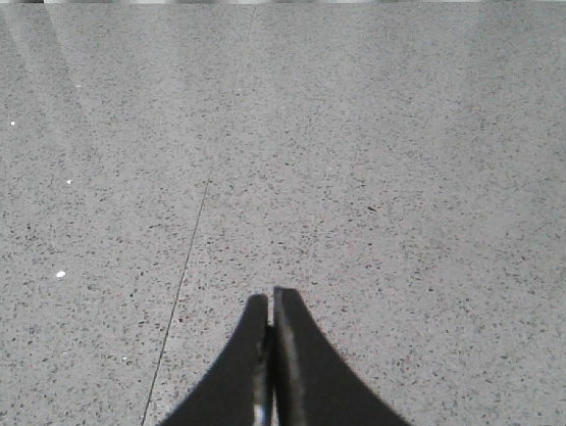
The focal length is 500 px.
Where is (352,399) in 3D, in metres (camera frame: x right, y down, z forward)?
(0.010, 0.026, 0.073)

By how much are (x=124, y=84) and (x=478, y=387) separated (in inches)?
15.77

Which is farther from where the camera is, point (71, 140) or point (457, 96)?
point (457, 96)

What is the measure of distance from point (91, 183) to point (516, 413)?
31.6cm

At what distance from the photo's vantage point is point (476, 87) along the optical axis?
47.2cm

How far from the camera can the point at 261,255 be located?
332 millimetres

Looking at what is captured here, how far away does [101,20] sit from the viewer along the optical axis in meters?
0.589

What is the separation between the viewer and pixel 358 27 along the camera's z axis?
0.566 metres

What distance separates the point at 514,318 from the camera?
29.8cm

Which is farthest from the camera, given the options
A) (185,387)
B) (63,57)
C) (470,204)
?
(63,57)

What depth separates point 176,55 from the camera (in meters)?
0.526

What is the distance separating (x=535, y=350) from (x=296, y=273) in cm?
13.9

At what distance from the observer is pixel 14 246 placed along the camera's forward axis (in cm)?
34.0

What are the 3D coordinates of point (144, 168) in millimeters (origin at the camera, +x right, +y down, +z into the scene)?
(-111, -36, 396)

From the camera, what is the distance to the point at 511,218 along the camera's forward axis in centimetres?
35.4

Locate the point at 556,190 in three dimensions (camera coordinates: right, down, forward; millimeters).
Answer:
(197, -17, 372)

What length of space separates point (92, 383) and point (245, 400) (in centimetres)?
23.0

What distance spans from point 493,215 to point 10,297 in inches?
12.65

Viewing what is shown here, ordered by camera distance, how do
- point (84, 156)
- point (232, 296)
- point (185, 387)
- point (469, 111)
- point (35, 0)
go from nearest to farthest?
point (185, 387), point (232, 296), point (84, 156), point (469, 111), point (35, 0)

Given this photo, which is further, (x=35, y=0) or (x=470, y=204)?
(x=35, y=0)

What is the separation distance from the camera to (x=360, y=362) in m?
0.279

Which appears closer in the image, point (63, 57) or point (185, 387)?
point (185, 387)

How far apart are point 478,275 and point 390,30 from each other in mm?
340
